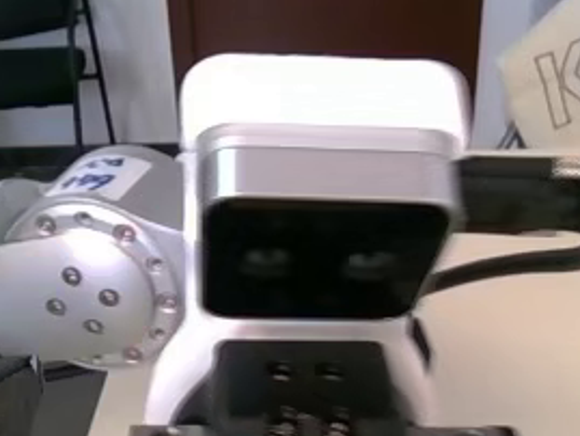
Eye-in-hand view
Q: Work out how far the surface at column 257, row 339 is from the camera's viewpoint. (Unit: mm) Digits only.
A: 161
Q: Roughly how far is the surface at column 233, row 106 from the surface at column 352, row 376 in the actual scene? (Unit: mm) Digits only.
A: 53
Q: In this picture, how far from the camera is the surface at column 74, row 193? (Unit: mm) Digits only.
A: 230
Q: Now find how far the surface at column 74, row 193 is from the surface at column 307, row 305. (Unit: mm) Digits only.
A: 96
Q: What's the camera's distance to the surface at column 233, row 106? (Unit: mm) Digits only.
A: 139
